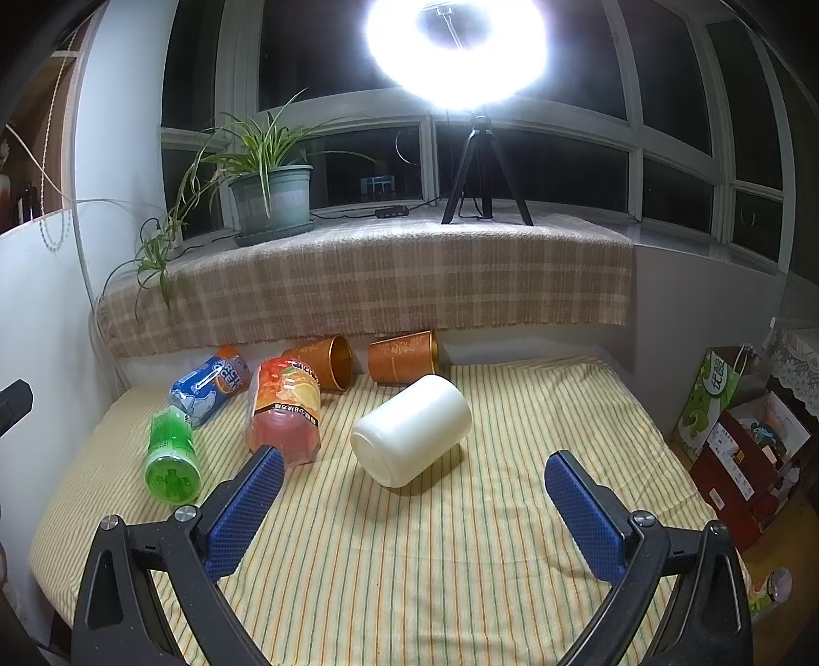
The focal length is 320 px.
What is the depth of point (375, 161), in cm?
97.7
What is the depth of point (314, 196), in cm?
103.5
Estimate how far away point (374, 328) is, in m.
0.414
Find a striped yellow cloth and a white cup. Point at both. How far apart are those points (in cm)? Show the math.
Striped yellow cloth: at (461, 565), depth ~ 20.0 cm
White cup: at (416, 426), depth ~ 25.7 cm
Difference in the image plane ~ 10.7 cm
Depth difference = 25.7 - 20.0 = 5.7 cm
Distance = sqrt(difference in the image plane**2 + depth difference**2) = sqrt(10.7**2 + 5.7**2) = 12.1 cm
